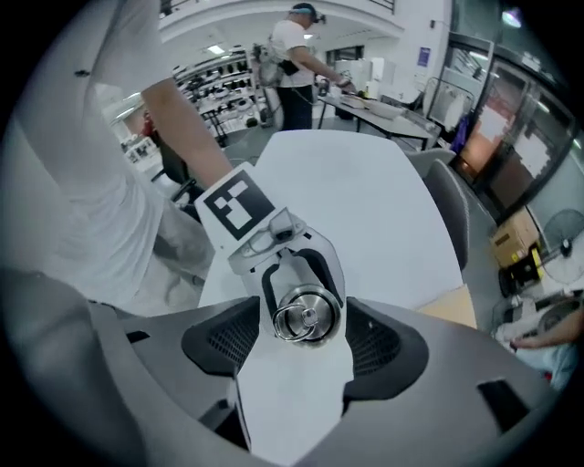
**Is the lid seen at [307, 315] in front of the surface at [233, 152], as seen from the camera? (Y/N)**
Y

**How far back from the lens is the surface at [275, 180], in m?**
0.378 meters

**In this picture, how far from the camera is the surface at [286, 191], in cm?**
35.1 centimeters

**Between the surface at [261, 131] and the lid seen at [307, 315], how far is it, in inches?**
118.1 inches

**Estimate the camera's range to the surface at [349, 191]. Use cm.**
34.3 centimeters

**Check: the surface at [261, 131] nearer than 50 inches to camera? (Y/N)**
N

